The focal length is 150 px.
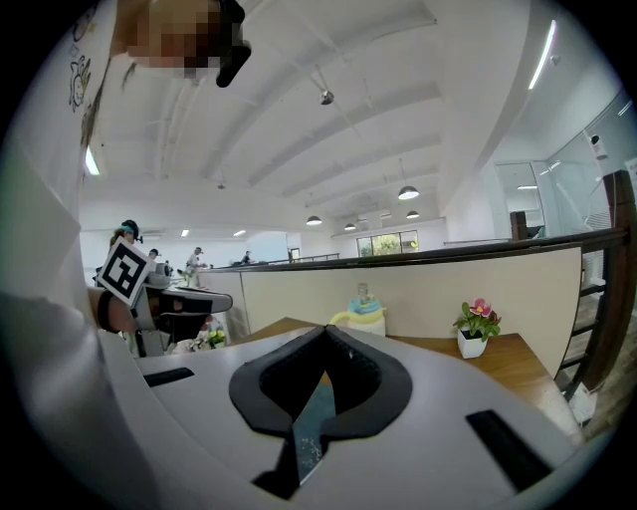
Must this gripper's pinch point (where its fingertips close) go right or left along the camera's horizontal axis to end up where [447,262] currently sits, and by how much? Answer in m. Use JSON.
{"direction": "right", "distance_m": 0.375}

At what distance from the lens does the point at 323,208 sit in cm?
592.7

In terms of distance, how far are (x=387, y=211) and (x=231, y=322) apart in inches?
221.51

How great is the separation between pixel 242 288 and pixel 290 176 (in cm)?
402.7

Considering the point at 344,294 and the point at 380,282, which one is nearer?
the point at 380,282

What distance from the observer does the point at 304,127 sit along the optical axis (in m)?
2.564

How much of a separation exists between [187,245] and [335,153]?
531.6cm

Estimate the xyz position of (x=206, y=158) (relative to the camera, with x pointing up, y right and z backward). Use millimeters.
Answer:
(2245, -2835, -2687)

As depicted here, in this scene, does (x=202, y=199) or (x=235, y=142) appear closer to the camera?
(x=235, y=142)

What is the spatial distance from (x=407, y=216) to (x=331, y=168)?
120.64 inches

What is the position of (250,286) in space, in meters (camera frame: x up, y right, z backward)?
(-0.237, -0.529, -0.984)

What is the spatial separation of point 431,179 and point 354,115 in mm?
3269

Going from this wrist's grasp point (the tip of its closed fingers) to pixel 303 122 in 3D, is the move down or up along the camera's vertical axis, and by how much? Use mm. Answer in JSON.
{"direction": "up", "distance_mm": 2677}

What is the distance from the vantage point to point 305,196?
521.7 cm

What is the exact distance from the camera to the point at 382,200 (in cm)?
534.3

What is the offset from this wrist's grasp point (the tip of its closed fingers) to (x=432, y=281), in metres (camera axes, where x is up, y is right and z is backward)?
(-0.035, 0.338, -0.297)

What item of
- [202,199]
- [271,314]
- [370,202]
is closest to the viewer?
[271,314]

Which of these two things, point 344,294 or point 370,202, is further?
point 370,202

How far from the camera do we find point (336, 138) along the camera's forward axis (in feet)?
9.713

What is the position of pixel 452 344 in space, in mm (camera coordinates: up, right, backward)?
(-278, 386, -332)

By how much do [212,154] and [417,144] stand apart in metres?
4.948

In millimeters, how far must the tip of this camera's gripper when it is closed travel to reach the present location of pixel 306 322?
648

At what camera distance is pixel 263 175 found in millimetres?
3769

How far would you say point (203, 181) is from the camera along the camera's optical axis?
3.389m

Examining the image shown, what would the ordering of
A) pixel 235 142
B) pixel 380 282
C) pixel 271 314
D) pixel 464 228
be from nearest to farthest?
pixel 380 282
pixel 271 314
pixel 235 142
pixel 464 228

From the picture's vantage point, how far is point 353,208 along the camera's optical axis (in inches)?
227.93

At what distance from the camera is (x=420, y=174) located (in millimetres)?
3788
